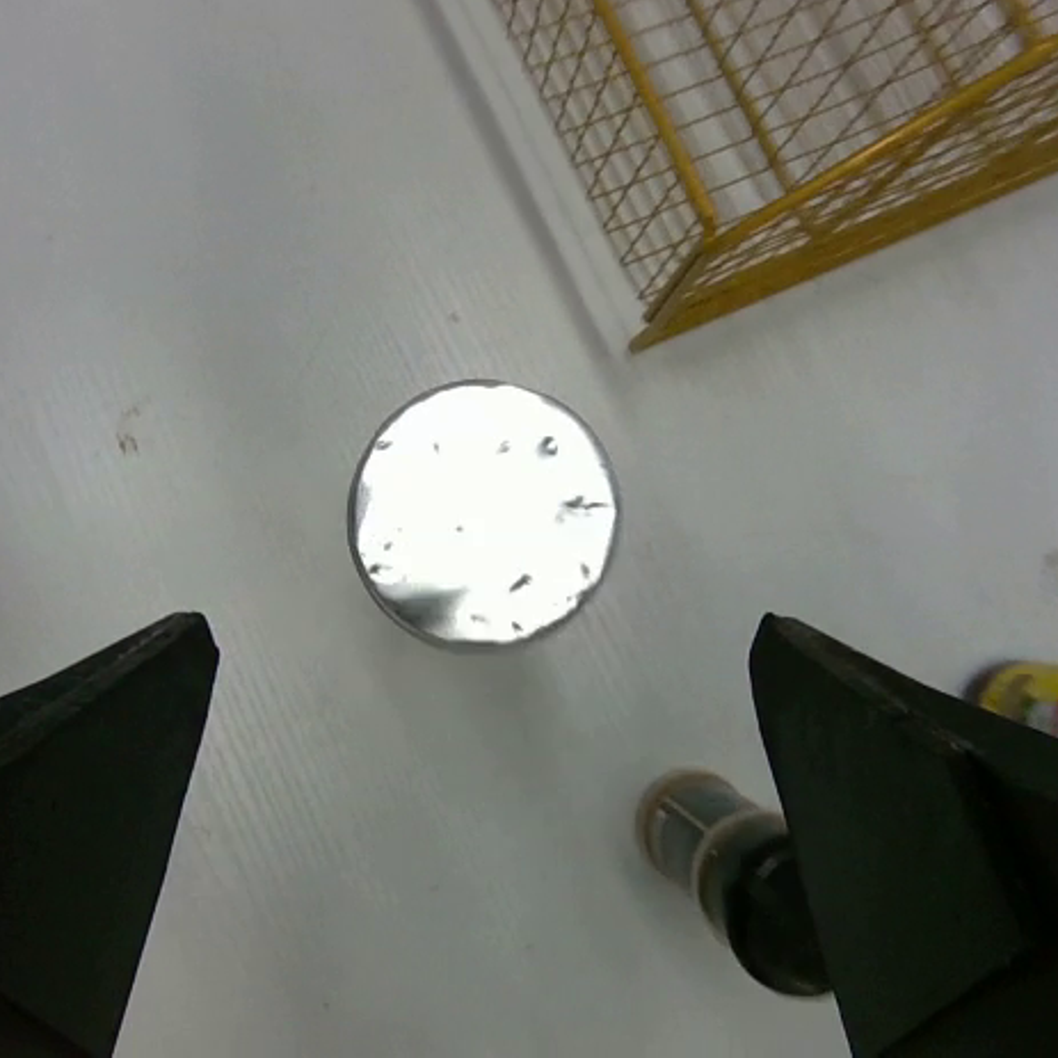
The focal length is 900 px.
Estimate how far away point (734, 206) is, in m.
0.350
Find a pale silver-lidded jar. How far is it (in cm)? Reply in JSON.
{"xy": [481, 508], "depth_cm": 18.2}
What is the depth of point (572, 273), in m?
0.345
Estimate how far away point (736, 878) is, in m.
0.225
